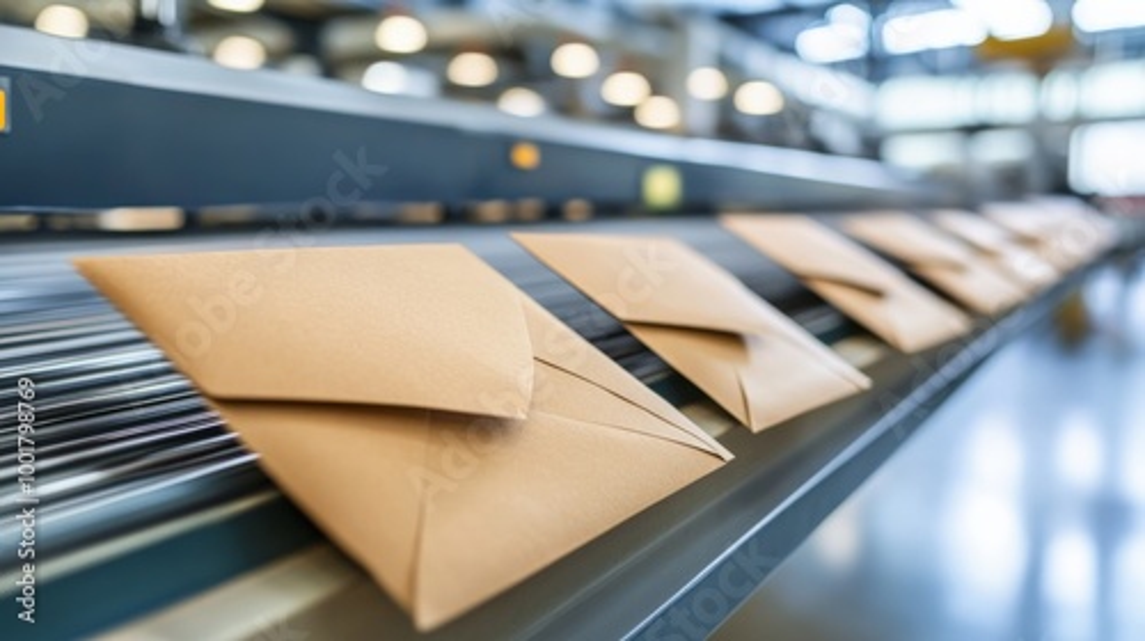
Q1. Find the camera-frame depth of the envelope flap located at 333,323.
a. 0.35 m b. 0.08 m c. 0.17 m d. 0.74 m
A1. a. 0.35 m

